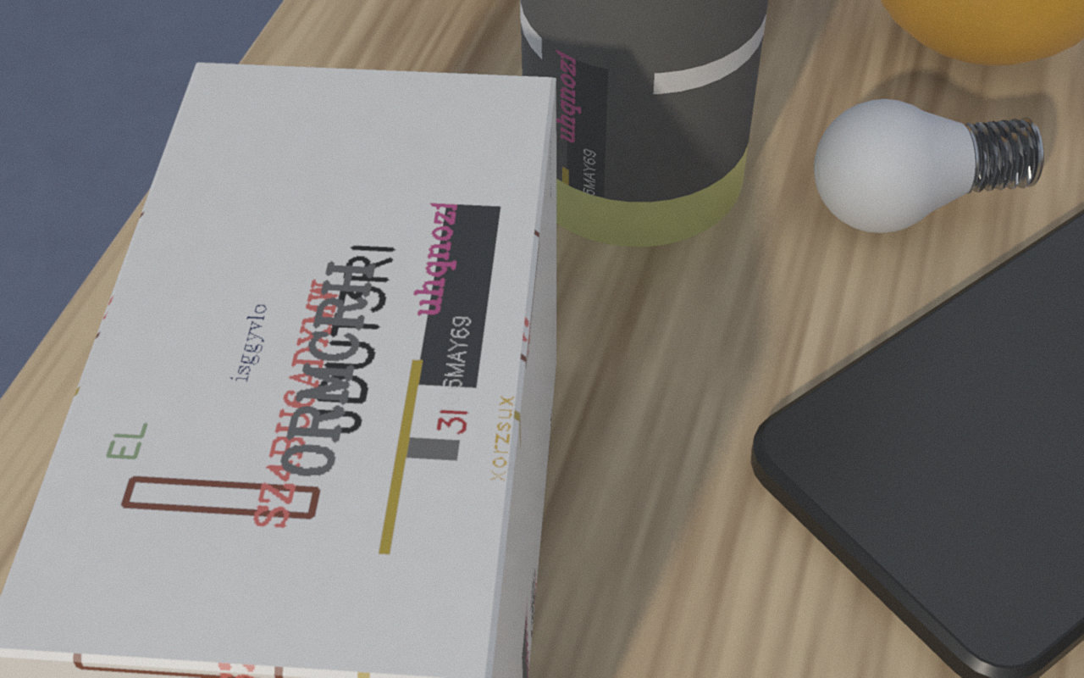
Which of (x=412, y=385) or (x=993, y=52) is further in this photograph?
(x=993, y=52)

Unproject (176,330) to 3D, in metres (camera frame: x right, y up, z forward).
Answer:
(-0.056, 0.001, 0.213)

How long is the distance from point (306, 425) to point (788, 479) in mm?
118

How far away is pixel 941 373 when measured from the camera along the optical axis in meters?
0.301

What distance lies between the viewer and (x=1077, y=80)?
375 millimetres

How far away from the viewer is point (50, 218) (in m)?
1.516

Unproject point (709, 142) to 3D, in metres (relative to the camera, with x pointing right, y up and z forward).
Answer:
(0.038, 0.044, 0.317)

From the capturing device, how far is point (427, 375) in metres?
0.207

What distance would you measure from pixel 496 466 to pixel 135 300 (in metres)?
0.065

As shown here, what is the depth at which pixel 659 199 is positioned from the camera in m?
0.325

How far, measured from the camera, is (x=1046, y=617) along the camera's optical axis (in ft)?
0.862

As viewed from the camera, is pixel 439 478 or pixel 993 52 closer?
pixel 439 478

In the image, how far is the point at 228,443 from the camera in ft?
0.654

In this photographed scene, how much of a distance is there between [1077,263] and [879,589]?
0.100m

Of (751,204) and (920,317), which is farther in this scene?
(751,204)

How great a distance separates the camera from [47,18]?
174.4cm

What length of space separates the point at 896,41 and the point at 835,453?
15.0 centimetres
